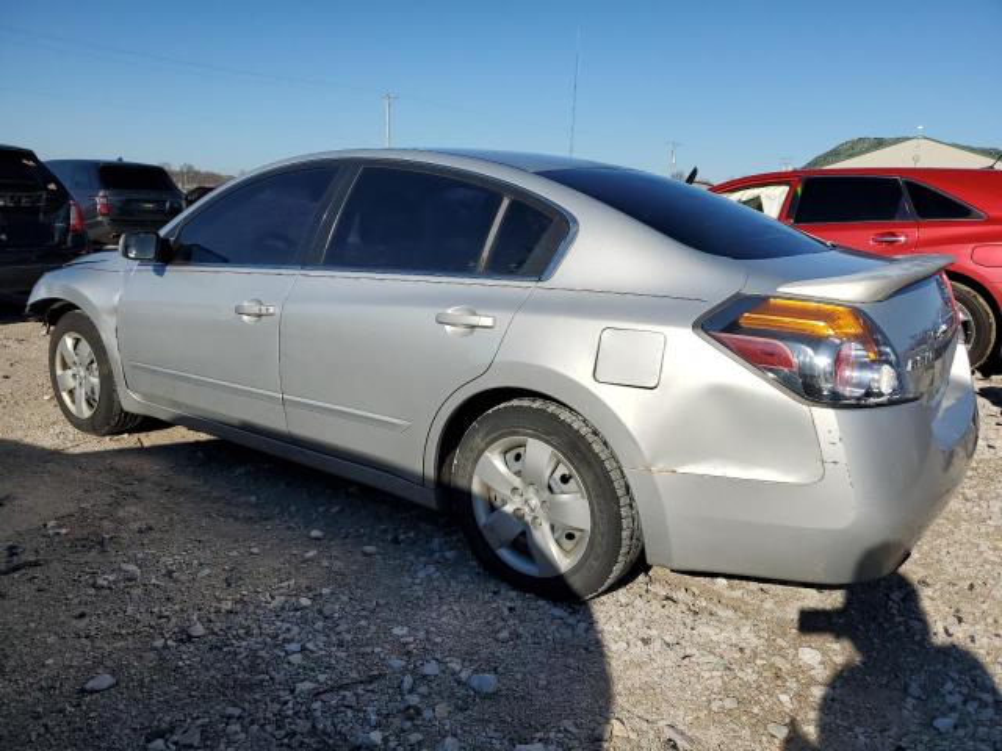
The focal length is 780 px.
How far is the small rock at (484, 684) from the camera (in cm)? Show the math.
Endpoints: (467, 683), (498, 683)
Actual span ≈ 9.3 cm
Span in pixels = 498 − 467 = 31 px
Depth = focal length × actual span / span in pixels = 780 × 9.3 / 31 = 234.0 cm
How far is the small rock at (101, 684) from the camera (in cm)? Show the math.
Endpoints: (82, 689), (115, 678)
Actual span ≈ 10.0 cm
Span in pixels = √((115 − 82)² + (689 − 678)²) = 35 px
Depth = focal length × actual span / span in pixels = 780 × 10.0 / 35 = 222.9 cm
